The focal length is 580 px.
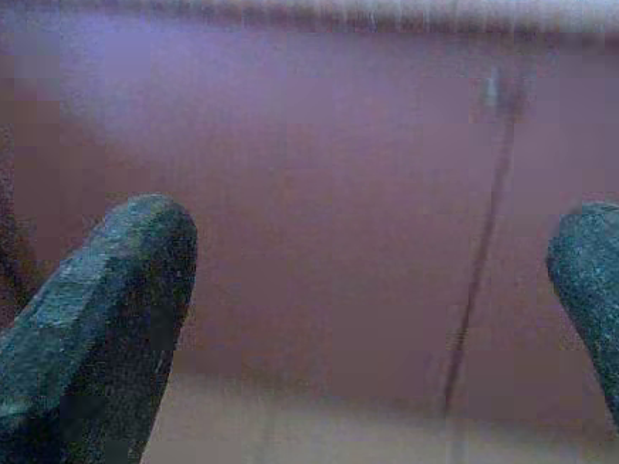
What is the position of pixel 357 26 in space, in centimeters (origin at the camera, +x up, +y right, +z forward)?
(17.0, 3.9, 46.1)

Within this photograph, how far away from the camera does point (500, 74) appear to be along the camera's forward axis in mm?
462

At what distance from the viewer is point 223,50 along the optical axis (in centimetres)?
50.9

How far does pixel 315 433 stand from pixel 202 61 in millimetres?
570

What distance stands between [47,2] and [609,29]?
0.483m

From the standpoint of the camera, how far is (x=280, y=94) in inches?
20.88

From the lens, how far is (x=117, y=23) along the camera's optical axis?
0.517m

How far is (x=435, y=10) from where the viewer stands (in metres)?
0.435

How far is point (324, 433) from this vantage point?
856mm

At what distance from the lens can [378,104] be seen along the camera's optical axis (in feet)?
1.684

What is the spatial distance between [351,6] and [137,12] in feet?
0.642

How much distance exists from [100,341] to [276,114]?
0.500m

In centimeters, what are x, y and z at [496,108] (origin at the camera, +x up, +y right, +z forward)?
(10.8, 16.3, 48.7)

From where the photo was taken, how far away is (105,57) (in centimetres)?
54.8

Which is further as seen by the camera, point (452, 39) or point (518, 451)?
point (518, 451)

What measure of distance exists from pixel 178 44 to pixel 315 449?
0.596 metres

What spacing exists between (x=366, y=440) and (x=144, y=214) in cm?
82.1

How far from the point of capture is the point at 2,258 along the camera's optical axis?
838mm

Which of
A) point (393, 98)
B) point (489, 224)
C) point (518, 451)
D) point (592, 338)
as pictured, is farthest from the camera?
point (518, 451)

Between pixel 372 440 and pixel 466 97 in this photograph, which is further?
pixel 372 440

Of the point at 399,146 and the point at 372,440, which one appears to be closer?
the point at 399,146

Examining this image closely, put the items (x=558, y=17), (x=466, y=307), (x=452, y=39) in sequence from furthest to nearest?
(x=466, y=307)
(x=452, y=39)
(x=558, y=17)

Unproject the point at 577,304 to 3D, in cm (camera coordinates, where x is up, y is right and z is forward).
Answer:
(-1.2, 4.4, 9.3)
